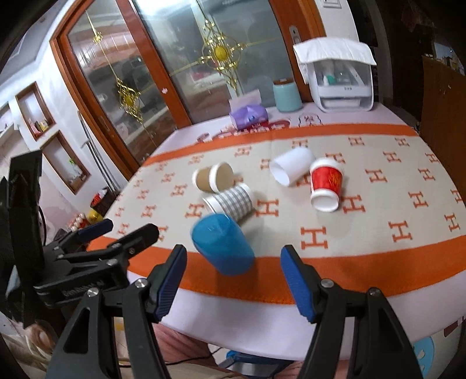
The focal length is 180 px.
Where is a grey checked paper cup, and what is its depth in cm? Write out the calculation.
Location: (235, 201)
Endpoints: (225, 190), (238, 221)
Size in pixels = sqrt((238 - 225)^2 + (221 - 190)^2) = 34 px
Actual size ≈ 6.3 cm
Depth = focal length * actual size / size in pixels = 180 * 6.3 / 34 = 33.4 cm
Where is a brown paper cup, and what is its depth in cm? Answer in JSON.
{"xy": [217, 178], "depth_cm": 38.8}
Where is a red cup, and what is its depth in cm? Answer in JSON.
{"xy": [327, 173], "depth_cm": 28.2}
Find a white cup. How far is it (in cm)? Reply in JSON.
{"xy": [291, 165], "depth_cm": 34.6}
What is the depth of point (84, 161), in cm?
125.5
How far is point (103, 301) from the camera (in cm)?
6.0
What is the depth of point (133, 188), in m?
0.636
